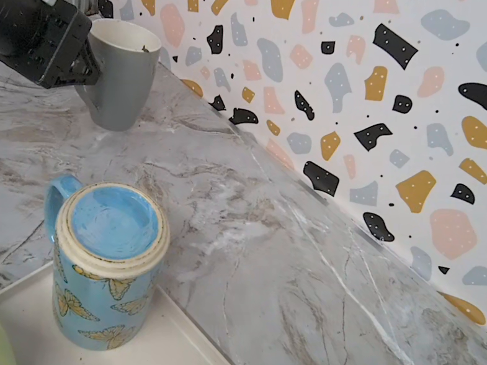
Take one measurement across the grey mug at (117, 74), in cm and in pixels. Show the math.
Physical size ≈ 11.7 cm
Edges: (105, 128), (129, 22)
Apparent size = √((129 − 105)² + (128 − 22)²) = 109 px
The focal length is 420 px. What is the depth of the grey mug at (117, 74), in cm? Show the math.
Depth = focal length × physical size / apparent size = 420 × 11.7 / 109 = 45.1 cm
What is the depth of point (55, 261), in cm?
31.1
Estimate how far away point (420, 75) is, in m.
0.477
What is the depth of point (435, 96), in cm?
47.6
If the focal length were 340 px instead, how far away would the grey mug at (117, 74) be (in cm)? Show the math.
Depth = focal length × physical size / apparent size = 340 × 11.7 / 109 = 36.5 cm
